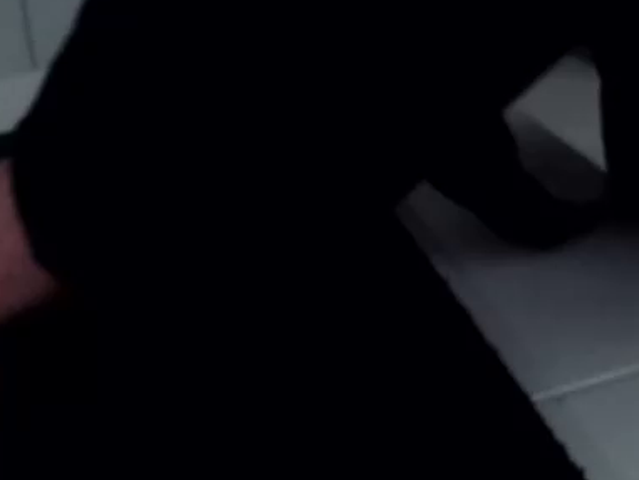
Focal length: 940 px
What is the depth value of point [544, 150], in cm? Just the number.
Answer:
75.8
What's the depth to point [567, 185], in cm? Just the number.
Answer:
69.0
Is point [599, 244] nearer the camera than point [547, 165], or is it the reverse?
Answer:
point [599, 244]
Depth ordering question: point [25, 86] in front of point [47, 54] relative to the camera? Return a boolean.
Answer:
true
How far from the camera would you say point [591, 472] is, in cm? Just the number.
Answer:
40.6
dist point [544, 150] to point [599, 244], in cm? Just the number.
Answer:
17.1
Point [567, 185] and point [591, 472]: distance, in cm? Just the number.
Answer:
32.8
What is the distance between point [25, 86] and point [47, 54], measured point to point, in cm? Just the number.
Answer:
247.5
